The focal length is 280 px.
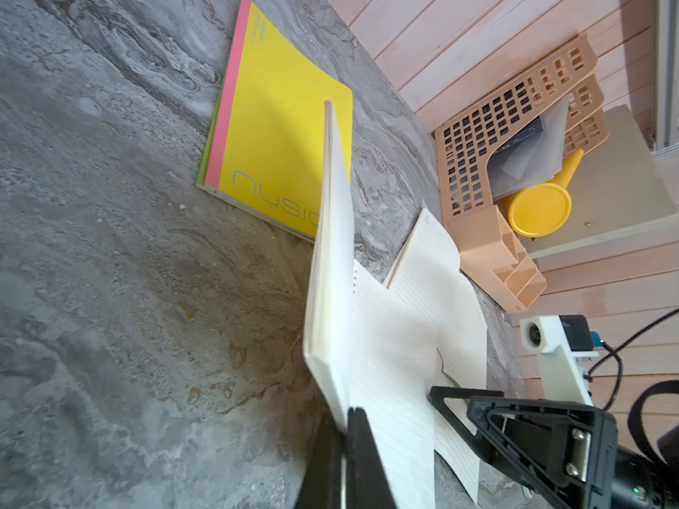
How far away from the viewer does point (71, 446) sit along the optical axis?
12.9 cm

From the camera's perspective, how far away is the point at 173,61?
22.1cm

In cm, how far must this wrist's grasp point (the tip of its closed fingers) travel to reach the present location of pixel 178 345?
12.4

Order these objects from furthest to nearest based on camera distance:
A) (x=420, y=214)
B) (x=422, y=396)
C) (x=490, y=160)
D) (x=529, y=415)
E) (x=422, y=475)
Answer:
(x=490, y=160)
(x=420, y=214)
(x=422, y=396)
(x=422, y=475)
(x=529, y=415)

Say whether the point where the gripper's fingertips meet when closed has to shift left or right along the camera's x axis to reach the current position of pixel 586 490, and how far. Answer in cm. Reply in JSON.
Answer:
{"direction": "right", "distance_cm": 15.1}

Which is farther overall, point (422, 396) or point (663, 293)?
point (663, 293)

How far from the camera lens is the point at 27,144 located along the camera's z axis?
0.148m

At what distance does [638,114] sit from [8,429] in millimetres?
978

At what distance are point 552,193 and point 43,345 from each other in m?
0.611

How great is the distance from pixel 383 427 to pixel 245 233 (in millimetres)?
203

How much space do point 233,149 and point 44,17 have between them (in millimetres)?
116

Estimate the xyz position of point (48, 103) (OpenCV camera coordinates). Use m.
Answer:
(-0.158, -0.077, 0.159)

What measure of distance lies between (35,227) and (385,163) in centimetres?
38.0

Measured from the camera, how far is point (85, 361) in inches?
5.51

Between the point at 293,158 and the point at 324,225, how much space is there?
0.209 m

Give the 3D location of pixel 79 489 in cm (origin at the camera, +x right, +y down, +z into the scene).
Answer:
(-11.6, 9.8, 12.6)

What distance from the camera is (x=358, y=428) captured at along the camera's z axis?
0.080m

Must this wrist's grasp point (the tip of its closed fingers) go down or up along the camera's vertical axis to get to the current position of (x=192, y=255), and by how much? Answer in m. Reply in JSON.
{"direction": "up", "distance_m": 0.051}

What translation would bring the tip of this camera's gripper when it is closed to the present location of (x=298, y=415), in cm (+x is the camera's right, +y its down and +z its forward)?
(-3.2, 6.2, 12.0)

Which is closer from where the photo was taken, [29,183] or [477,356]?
[29,183]

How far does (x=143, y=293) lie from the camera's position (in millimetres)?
165

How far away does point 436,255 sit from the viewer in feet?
1.419

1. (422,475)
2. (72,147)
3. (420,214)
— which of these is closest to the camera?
(72,147)

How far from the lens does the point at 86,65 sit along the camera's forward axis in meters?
0.178

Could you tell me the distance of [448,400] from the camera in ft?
0.954

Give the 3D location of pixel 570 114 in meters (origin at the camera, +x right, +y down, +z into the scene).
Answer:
(0.425, -0.240, 0.521)

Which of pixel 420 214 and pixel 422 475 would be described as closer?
pixel 422 475
